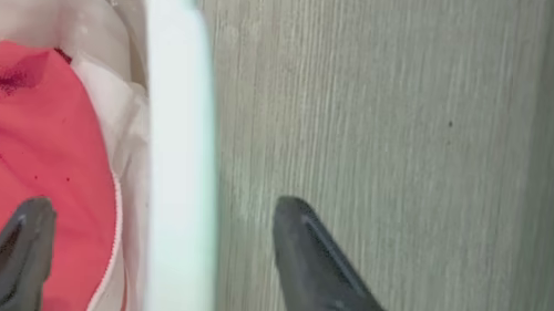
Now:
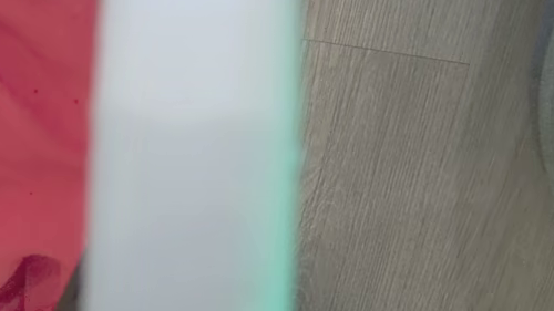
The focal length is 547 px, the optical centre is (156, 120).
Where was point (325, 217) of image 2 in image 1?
out of view
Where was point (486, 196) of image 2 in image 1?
out of view
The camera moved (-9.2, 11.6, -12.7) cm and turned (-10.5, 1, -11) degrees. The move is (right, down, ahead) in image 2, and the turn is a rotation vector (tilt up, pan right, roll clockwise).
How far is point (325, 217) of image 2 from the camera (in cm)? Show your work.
In image 1: out of view, so can't triangulate
Estimated depth ≈ 40.8 cm
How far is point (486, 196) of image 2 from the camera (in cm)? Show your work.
In image 1: out of view, so can't triangulate
Estimated depth ≈ 39.5 cm
